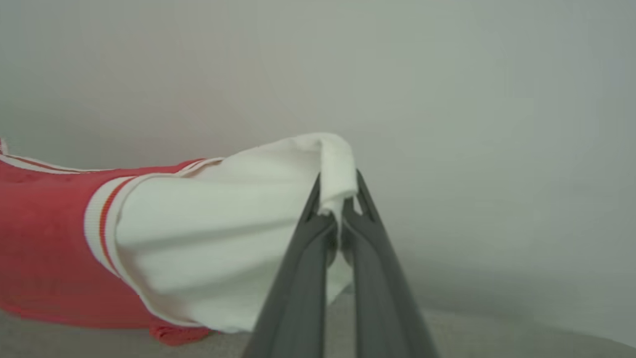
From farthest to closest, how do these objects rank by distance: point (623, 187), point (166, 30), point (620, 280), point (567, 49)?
1. point (620, 280)
2. point (623, 187)
3. point (166, 30)
4. point (567, 49)

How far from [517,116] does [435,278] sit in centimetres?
24.6

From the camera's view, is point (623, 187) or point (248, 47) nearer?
point (248, 47)

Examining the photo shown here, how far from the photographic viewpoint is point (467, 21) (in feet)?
0.725

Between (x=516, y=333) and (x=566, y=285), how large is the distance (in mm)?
185

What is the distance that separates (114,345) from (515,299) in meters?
0.471

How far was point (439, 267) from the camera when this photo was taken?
399 millimetres

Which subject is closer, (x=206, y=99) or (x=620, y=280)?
(x=206, y=99)

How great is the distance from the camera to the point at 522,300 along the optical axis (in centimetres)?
41.5

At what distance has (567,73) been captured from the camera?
0.761ft

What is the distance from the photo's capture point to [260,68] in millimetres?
269

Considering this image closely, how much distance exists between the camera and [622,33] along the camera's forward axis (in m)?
0.208

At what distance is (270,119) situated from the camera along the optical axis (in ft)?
0.980

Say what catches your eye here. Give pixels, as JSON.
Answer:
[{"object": "garment", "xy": [23, 248]}]

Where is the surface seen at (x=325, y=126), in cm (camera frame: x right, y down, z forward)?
(0.7, -5.2, 29.4)

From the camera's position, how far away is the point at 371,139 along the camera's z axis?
0.296 metres

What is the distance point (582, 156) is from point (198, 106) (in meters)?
0.381

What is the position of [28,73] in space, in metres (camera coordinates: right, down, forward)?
(-0.301, -0.110, 0.309)
